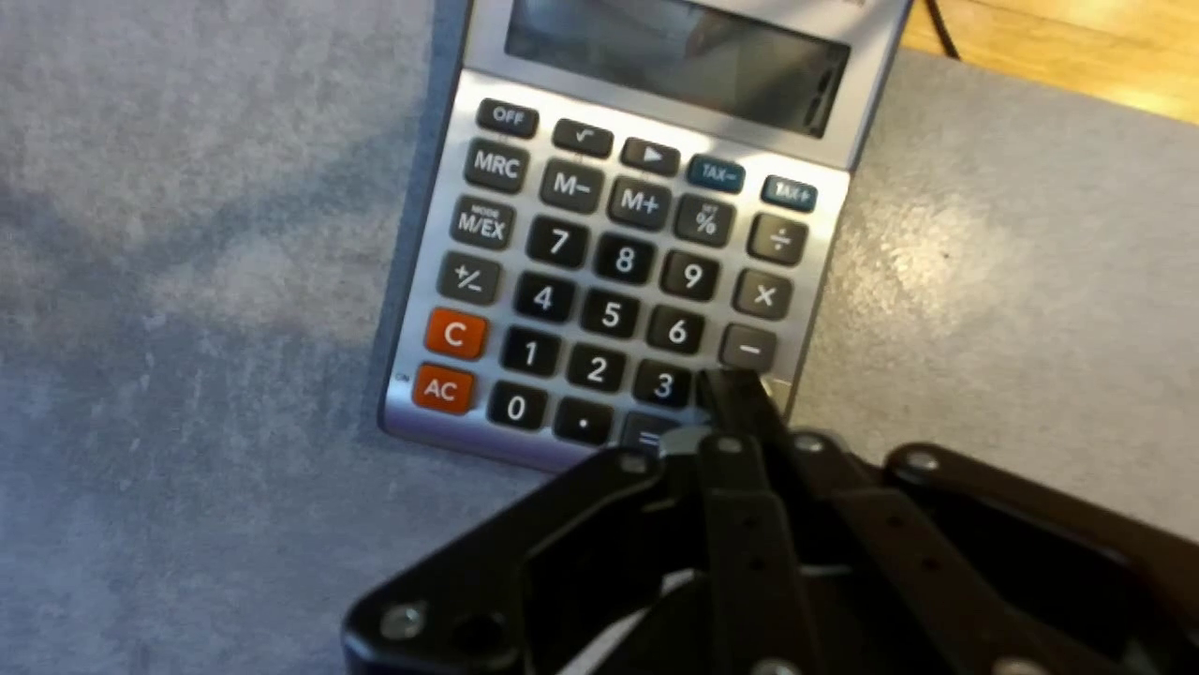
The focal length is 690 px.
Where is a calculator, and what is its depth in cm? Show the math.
Position in the image: (600, 246)
Opposite edges: (436, 162), (828, 262)
Size in pixels = √((828 − 436)² + (262 − 162)²) = 405 px
True size ≈ 10.2 cm
Distance from the camera = focal length × true size ÷ size in pixels = 690 × 10.2 ÷ 405 = 17.4 cm
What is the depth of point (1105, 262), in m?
0.196
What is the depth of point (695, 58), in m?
0.170
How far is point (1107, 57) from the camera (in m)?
1.040
